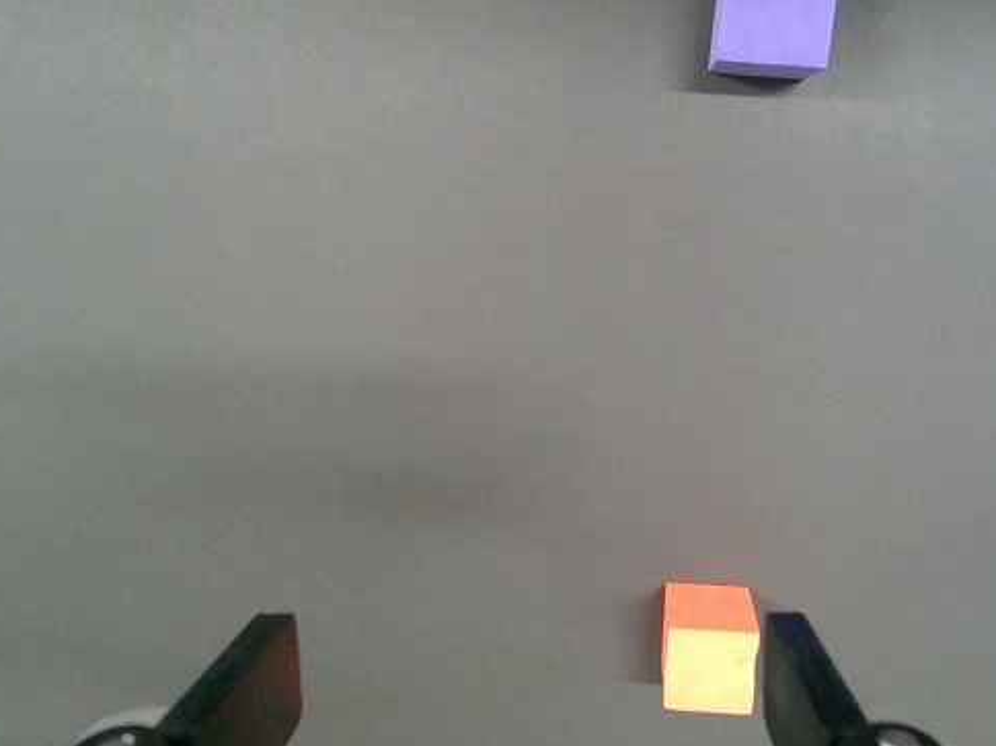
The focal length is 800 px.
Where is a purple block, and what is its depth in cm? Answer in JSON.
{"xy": [775, 17], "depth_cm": 44.0}
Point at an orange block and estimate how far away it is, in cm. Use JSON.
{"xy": [711, 623], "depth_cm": 53.2}
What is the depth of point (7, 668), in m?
0.65
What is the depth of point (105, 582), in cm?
62.3
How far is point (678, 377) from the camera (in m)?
0.55
